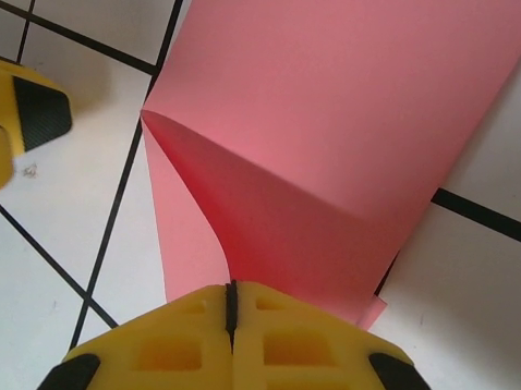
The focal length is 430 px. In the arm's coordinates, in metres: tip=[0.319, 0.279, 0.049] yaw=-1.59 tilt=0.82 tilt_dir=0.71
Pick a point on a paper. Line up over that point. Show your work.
Paper: pixel (362, 17)
Spot straight below the gripper: (305, 282)
Error right in the image ≈ 0.021 m
Error up in the image ≈ 0.071 m
Image right, in the arm's axes = (cos(yaw), sin(yaw)) = (cos(-1.59), sin(-1.59)) = (-0.019, -1.000)
Image up, in the arm's axes = (-sin(yaw), cos(yaw)) = (1.000, -0.019)
Move = error right × image right + error up × image up = 0.021 × (-0.019, -1.000) + 0.071 × (1.000, -0.019) = (0.071, -0.022) m
Goal = tip + move = (0.319, 0.279) + (0.071, -0.022) = (0.390, 0.257) m
Distance to move = √(0.071² + (-0.022)²) = 0.074 m
Lined up already (within 0.02 m)? 0.074 ≥ 0.02, so no
